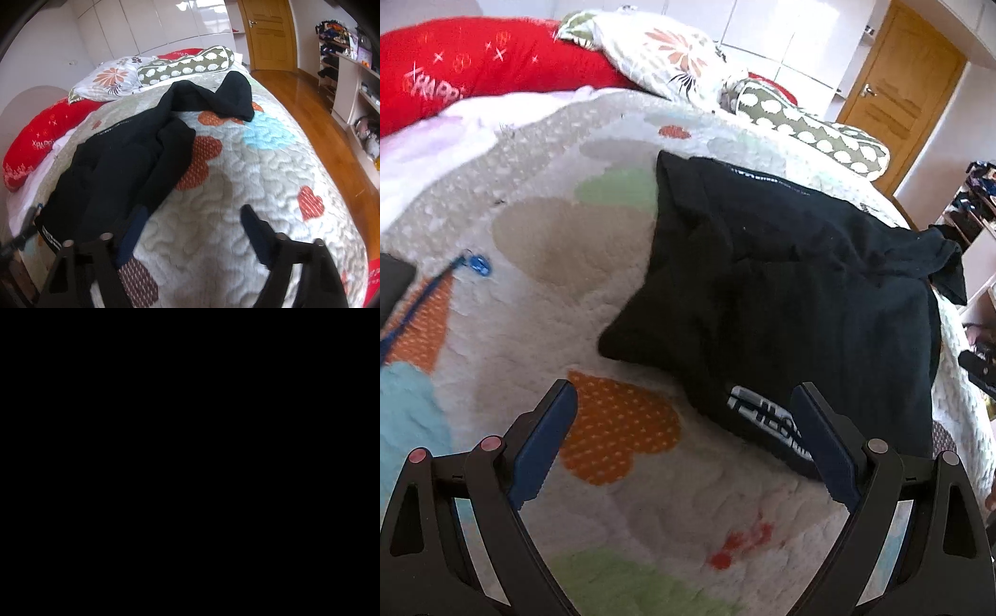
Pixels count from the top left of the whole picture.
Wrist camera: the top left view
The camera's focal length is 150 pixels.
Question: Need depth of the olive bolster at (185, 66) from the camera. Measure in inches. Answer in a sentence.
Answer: Looking through the camera, the olive bolster at (185, 66) is about 18.8 inches away.

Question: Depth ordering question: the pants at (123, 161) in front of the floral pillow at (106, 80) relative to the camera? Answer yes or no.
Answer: yes

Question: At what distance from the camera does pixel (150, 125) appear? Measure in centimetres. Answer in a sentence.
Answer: Along the camera's viewing axis, pixel (150, 125) is 18.6 centimetres out.

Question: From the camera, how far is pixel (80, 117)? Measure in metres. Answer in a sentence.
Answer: Looking through the camera, pixel (80, 117) is about 0.587 metres away.

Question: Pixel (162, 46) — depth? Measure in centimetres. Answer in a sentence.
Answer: Measured from the camera, pixel (162, 46) is 145.1 centimetres away.

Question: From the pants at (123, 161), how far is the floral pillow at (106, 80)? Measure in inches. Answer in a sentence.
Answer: The straight-line distance between the pants at (123, 161) and the floral pillow at (106, 80) is 25.7 inches.

